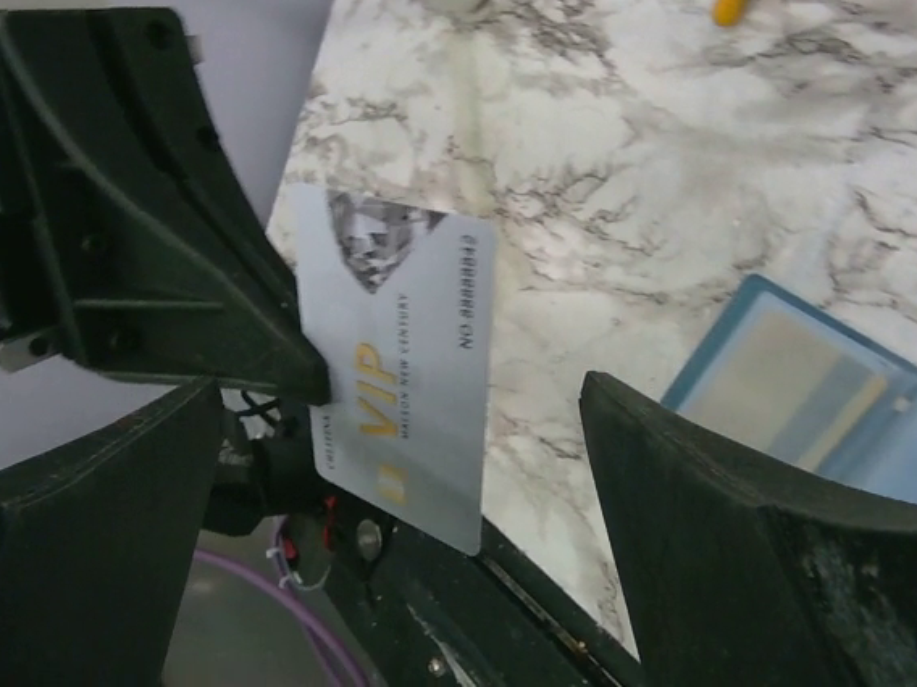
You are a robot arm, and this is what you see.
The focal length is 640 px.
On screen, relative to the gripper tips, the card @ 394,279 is higher.
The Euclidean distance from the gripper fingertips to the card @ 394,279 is 2.8 cm.
